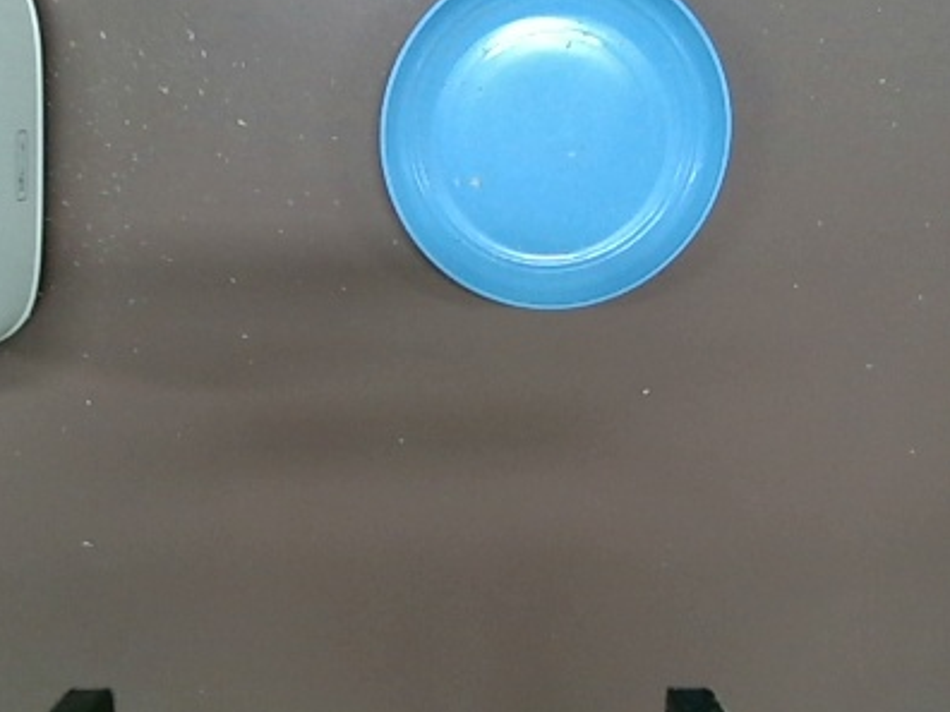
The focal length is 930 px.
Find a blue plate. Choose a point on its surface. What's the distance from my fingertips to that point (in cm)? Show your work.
Where the fingertips would meet: pixel (394, 706), depth ≈ 16.4 cm
Blue plate: pixel (557, 106), depth ≈ 53.5 cm
Forward = object depth − fingertip depth = 53.5 − 16.4 = 37.1 cm
Right of the fingertips ≈ 7.1 cm
Down from the fingertips ≈ -20.6 cm
Total distance = √(forward² + right² + down²) = √(37.1² + 7.1² + (-20.6)²) = 43.0 cm
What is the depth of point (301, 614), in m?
0.640
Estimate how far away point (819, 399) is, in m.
0.610
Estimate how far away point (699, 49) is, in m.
0.514
